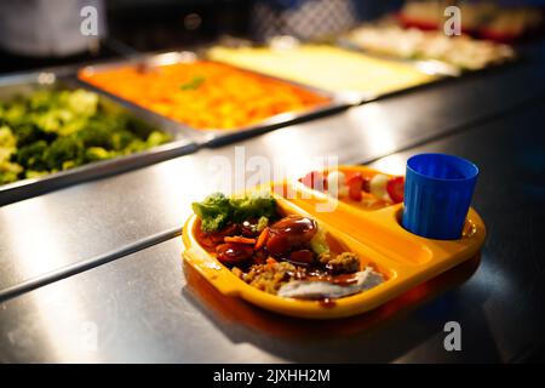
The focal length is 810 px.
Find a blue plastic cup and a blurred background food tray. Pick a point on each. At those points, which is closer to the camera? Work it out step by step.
Blue plastic cup: at (437, 195), depth ≈ 86.2 cm
Blurred background food tray: at (196, 83), depth ≈ 141.8 cm
Depths: 86.2 < 141.8
Closer to the camera: blue plastic cup
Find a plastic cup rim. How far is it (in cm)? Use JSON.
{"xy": [445, 180], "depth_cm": 85.0}
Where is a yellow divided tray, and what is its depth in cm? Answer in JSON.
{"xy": [360, 239], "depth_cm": 89.9}
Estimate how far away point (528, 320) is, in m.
0.807
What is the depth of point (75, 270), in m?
0.865
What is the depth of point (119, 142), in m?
1.202
